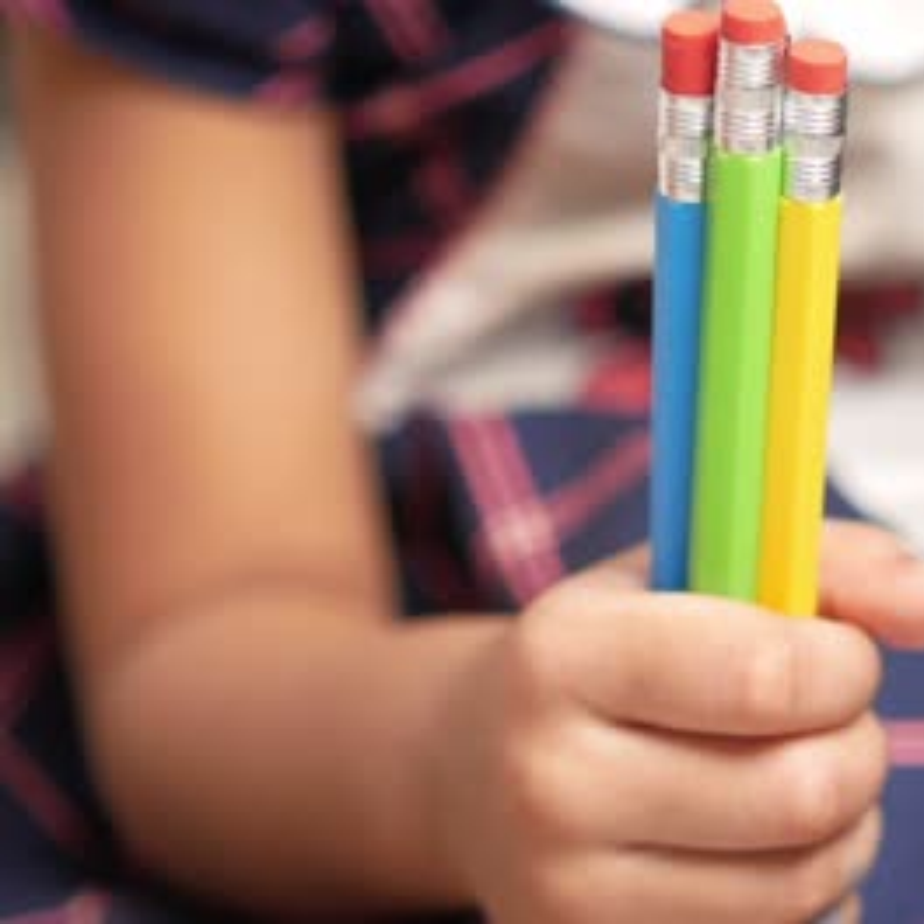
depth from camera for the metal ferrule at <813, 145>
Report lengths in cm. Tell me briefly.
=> About 41.8 cm.
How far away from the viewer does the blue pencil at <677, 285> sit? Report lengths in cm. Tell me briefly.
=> 43.3 cm or so.
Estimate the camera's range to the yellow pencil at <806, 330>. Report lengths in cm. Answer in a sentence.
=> It's 43.1 cm away.
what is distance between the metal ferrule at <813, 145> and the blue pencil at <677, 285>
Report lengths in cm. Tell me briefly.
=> About 2.9 cm.
